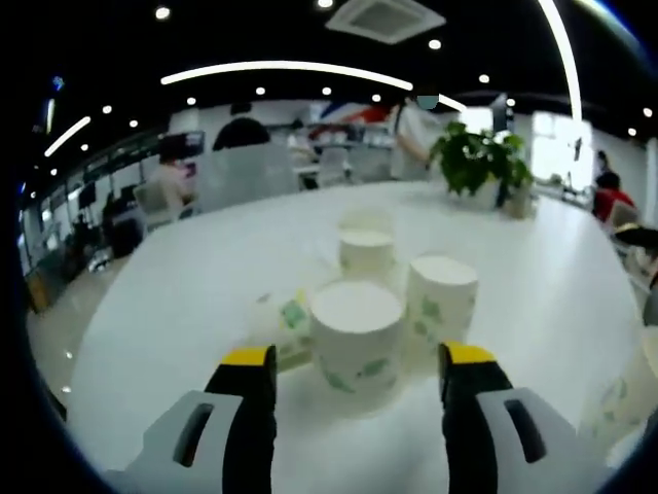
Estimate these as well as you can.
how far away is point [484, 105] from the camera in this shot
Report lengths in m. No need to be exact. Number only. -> 3.79
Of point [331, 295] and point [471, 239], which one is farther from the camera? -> point [471, 239]
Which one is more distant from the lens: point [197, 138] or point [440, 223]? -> point [197, 138]
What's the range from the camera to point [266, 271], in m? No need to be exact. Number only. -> 0.31
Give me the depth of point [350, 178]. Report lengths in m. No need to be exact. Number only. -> 2.78
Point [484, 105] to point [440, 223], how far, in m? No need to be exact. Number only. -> 5.81
